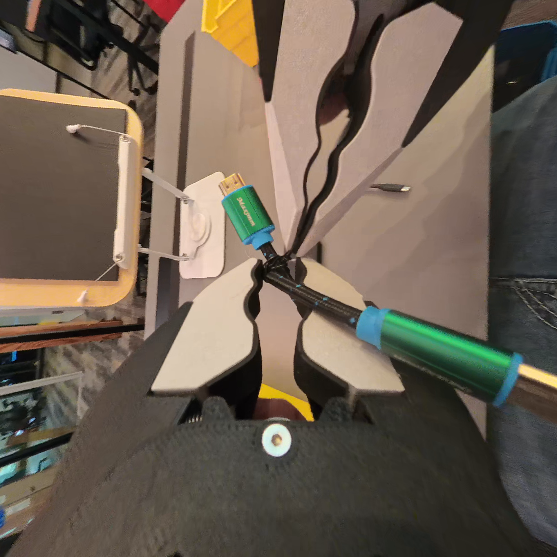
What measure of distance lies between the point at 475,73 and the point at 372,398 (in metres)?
0.355

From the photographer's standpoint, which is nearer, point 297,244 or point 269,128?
point 269,128

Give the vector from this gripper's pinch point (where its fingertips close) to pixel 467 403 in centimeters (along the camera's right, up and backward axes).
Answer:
(19.0, -13.6, -9.3)

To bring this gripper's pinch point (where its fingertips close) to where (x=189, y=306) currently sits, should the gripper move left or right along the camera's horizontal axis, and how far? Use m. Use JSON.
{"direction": "left", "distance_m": 0.034}

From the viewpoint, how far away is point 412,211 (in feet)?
0.898

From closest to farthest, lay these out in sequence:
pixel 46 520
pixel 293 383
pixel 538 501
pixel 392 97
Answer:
pixel 46 520 < pixel 392 97 < pixel 538 501 < pixel 293 383

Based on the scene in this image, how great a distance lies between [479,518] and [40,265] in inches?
20.12

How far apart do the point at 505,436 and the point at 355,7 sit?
35.0 cm

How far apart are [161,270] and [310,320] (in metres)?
0.653

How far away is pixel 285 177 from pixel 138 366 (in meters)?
0.089

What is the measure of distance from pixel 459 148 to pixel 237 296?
0.979 feet

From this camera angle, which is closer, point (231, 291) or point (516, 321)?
point (231, 291)

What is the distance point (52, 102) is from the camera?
1.228 ft

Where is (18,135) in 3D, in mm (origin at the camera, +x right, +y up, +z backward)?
(-407, 223, -366)

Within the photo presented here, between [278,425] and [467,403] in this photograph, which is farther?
[467,403]

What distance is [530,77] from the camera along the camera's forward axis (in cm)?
55.4

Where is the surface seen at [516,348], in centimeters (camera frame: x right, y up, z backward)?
(23.6, -6.9, -23.1)

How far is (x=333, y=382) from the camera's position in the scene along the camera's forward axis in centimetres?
6.4

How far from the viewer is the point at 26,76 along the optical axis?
13.610ft

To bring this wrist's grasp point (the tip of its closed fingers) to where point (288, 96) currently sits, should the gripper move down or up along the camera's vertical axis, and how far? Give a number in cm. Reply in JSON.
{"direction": "up", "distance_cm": 6.0}

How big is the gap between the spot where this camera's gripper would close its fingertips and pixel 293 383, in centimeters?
28.1

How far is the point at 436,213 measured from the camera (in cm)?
25.9

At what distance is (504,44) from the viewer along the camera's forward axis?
1.878ft

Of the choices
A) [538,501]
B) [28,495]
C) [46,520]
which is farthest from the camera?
[28,495]

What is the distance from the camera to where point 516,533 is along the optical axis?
0.134ft

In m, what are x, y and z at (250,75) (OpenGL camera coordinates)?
(-0.054, 0.396, -0.455)

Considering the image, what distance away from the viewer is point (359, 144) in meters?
0.096
